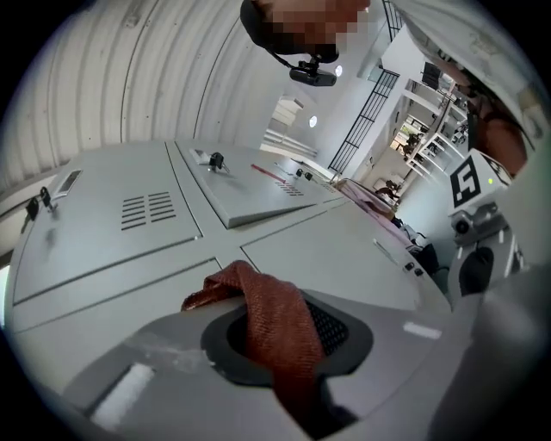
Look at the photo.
### Verify: point [220, 136] has smaller depth from the camera than the cloth at [274, 317].
No.

### What distance separates point [287, 217] from the camera in cm? Digits only.
21.3

### How far does point [198, 115] lie from the point of view of this shot in cm? Digits only.
95.0

### From the camera's point of view, is point [162, 238] more than 20 centimeters away?
No.

### What's the depth of point [332, 302] in this frame in cm? Digits only.
7.3

